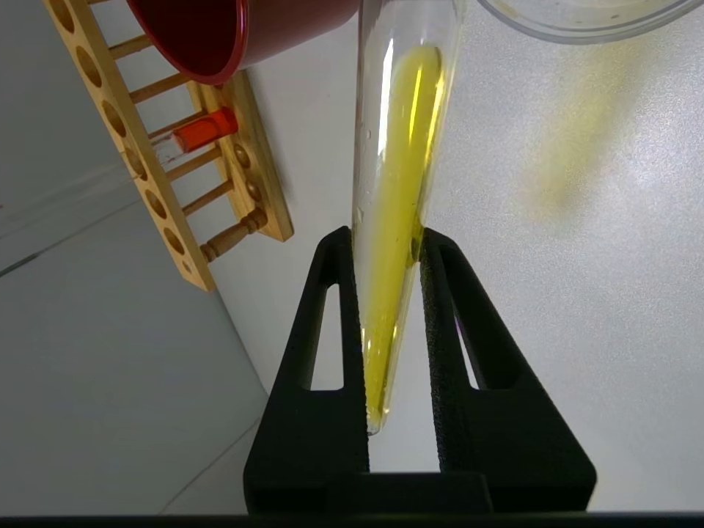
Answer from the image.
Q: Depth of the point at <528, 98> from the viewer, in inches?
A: 7 in
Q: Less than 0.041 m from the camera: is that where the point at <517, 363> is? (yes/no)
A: no
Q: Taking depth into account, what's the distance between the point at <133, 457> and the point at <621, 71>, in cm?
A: 67 cm
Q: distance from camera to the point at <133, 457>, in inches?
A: 24 in
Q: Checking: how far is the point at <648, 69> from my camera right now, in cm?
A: 16 cm
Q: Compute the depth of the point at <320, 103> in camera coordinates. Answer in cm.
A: 28 cm
